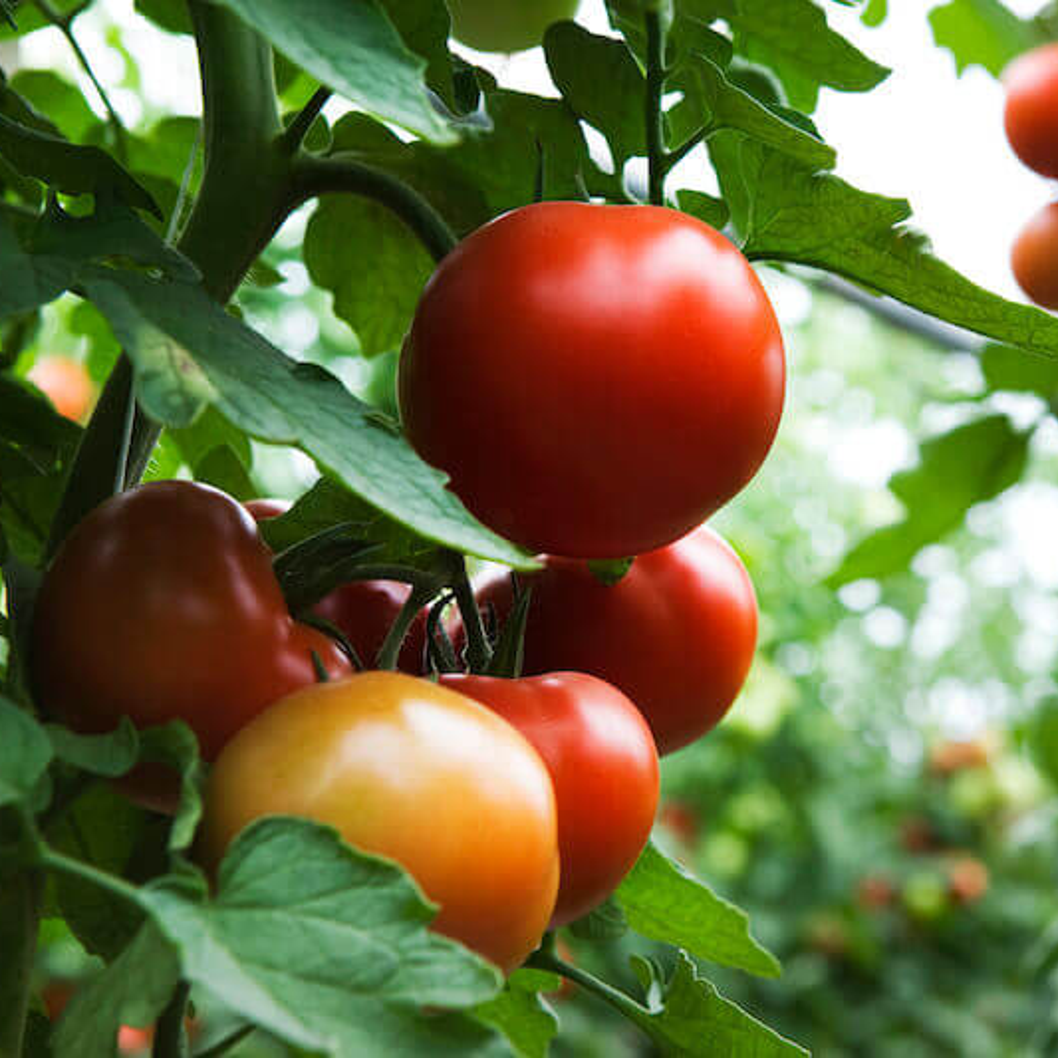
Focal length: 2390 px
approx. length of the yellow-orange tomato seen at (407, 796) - 7 cm
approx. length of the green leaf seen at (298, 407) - 10 cm
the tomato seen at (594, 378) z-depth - 51 cm
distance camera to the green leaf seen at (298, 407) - 46 cm
